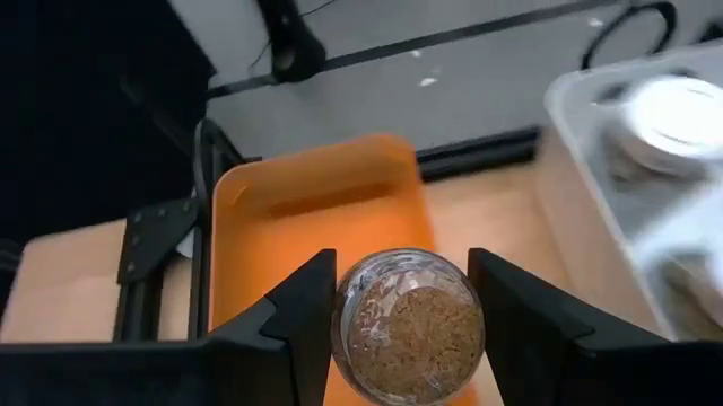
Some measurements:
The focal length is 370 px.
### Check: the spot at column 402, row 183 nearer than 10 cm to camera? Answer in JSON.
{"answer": false}

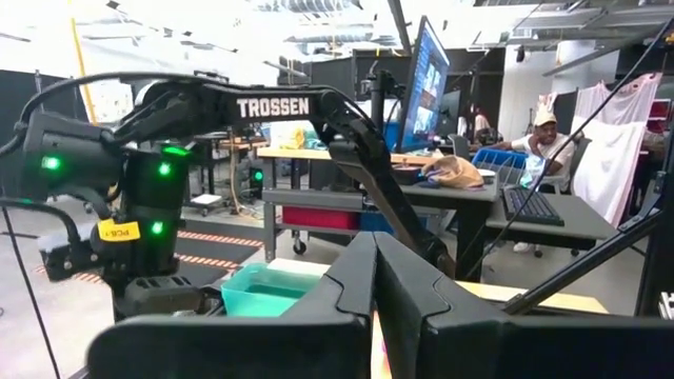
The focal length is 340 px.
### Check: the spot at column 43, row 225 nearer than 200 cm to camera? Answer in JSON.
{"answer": false}

